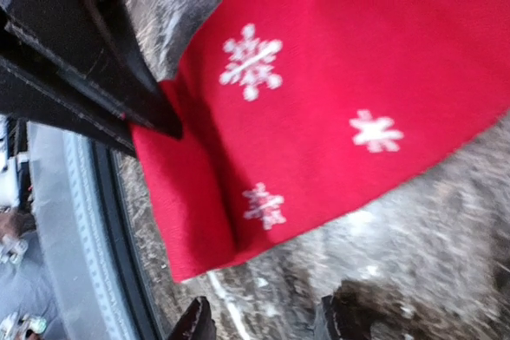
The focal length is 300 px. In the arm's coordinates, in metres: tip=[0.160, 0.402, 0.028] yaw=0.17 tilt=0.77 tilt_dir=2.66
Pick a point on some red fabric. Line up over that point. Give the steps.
Red fabric: pixel (429, 73)
Going straight down, the gripper lands at: (304, 290)
Gap right in the picture: about 0.037 m
Gap up in the picture: about 0.065 m
Picture right, in the arm's axes = (cos(yaw), sin(yaw)) = (cos(0.17), sin(0.17)) = (0.986, 0.169)
Picture up, in the arm's axes = (-sin(yaw), cos(yaw)) = (-0.169, 0.986)
Move = gap right * picture right + gap up * picture up = 0.037 * (0.986, 0.169) + 0.065 * (-0.169, 0.986) = (0.025, 0.070) m
Target = tip + move = (0.160, 0.402) + (0.025, 0.070) = (0.185, 0.472) m
Length of the move = sqrt(0.025^2 + 0.070^2) = 0.074 m
Lined up to begin with (within 0.02 m)? 0.074 >= 0.02, so no
